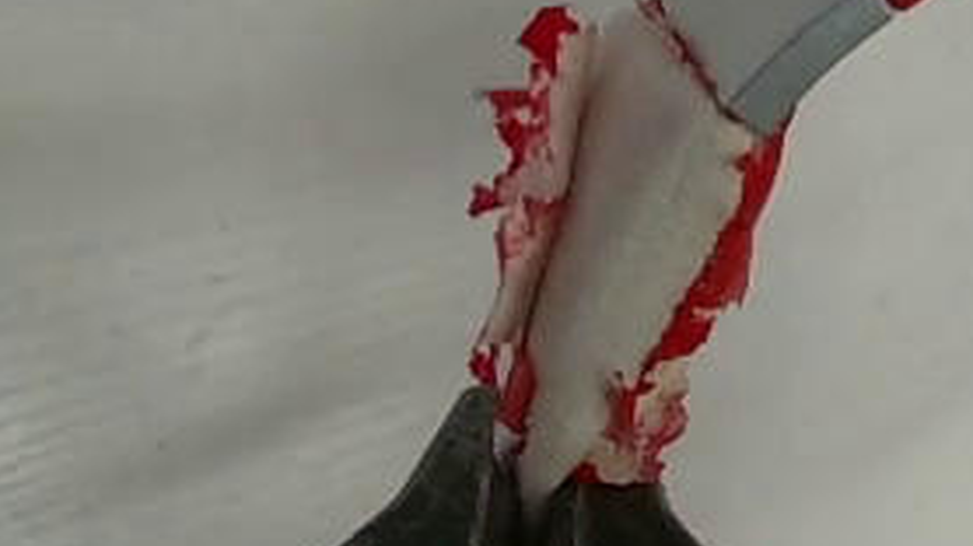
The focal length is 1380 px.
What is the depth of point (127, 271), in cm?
24.6
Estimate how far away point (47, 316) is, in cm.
23.9
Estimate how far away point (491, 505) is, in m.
0.108
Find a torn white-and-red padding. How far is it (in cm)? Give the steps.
Location: (628, 190)
Edges: (575, 474), (656, 5)
Size in pixels = √((656 - 575)² + (474 - 5)²) = 476 px
Actual size ≈ 3.9 cm
Distance from the camera = focal length × actual size / size in pixels = 1380 × 3.9 / 476 = 11.3 cm
